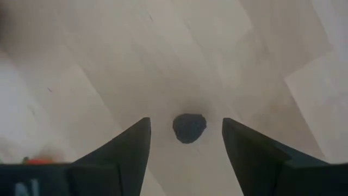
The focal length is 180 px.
Input: tool tip to the dark berry @ x=190, y=128, distance please
In centimeters, please.
Output: about 3.3cm
